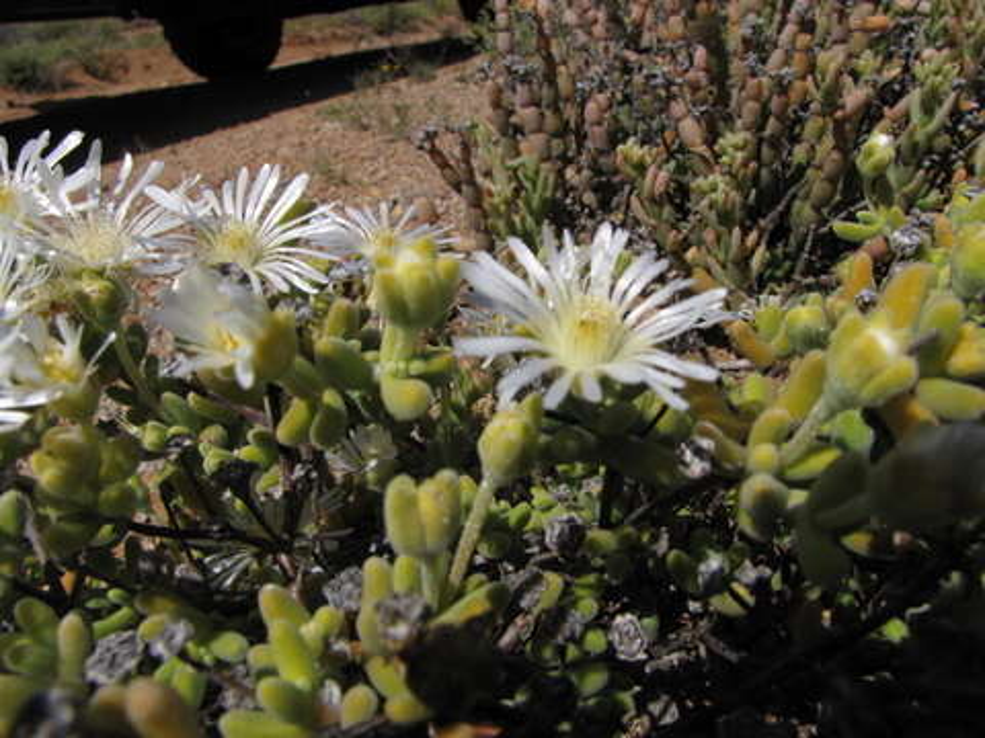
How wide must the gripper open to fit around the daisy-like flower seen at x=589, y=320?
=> 3 centimetres
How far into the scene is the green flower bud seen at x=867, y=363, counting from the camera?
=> 11 centimetres
